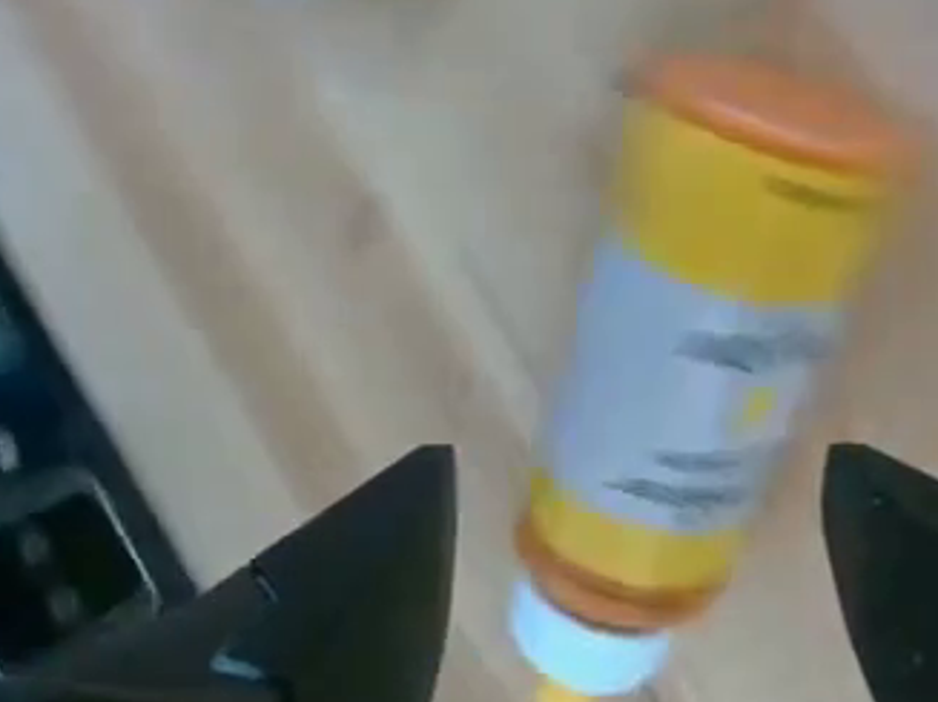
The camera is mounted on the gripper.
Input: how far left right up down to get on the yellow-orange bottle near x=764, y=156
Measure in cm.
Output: right: 1.0, then up: 3.9
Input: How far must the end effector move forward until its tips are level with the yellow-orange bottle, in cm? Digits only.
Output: 0.6
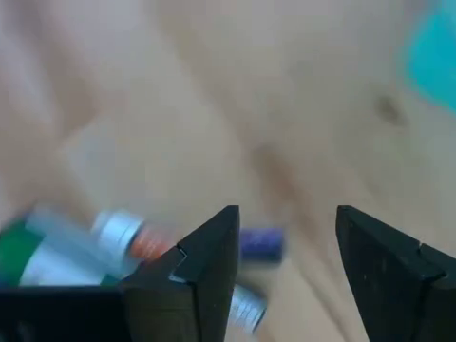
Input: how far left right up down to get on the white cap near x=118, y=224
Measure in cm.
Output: left: 8.9, then down: 2.9
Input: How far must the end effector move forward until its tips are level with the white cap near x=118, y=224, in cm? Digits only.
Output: 4.8
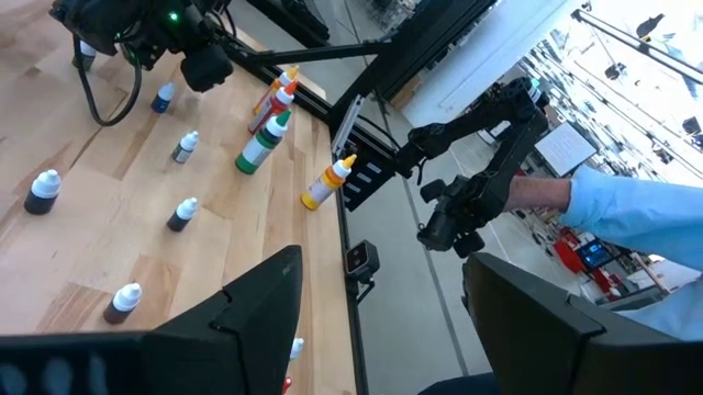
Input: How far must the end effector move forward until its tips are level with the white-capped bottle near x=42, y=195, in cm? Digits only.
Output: 17.7
